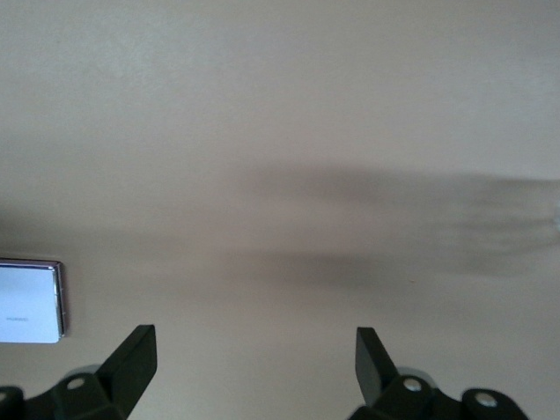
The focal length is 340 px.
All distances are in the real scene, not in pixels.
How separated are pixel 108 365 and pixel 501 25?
1.213ft

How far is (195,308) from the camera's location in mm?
354

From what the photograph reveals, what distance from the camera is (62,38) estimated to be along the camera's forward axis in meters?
0.286

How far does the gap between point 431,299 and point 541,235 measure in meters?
0.127

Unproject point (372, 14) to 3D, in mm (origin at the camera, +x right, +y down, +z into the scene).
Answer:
(78, -165, 285)

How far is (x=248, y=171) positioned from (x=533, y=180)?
0.899ft

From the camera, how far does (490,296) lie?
0.357 meters

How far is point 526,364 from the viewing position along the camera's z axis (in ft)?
1.251

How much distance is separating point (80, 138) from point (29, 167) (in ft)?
0.188

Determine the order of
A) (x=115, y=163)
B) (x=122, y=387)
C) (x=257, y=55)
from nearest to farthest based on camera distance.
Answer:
(x=122, y=387)
(x=257, y=55)
(x=115, y=163)

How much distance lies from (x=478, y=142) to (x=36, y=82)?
1.311 ft

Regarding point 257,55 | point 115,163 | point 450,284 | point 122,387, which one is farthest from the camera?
point 450,284

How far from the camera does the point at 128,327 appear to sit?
359 millimetres

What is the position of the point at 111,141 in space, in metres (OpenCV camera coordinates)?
(-0.153, -0.062, 0.308)

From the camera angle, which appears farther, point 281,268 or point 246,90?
point 281,268

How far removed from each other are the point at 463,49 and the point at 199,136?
244mm

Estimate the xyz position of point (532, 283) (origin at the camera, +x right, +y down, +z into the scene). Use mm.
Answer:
(266, 78, 354)

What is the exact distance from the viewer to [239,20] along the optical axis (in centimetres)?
28.5

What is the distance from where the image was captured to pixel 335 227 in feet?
1.094

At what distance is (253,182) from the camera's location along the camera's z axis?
1.052 feet

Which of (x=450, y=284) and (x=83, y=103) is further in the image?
(x=450, y=284)

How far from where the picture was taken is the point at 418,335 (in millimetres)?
368
